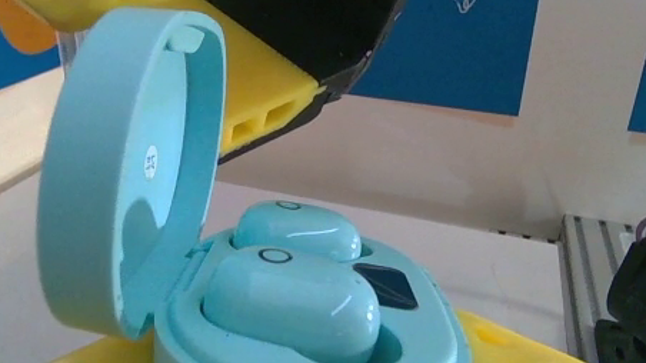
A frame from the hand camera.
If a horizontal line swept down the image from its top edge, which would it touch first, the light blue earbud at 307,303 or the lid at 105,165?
The lid

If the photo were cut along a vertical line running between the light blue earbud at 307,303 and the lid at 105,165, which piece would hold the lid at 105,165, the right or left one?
Left

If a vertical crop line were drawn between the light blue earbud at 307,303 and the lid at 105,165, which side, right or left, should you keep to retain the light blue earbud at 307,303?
Right

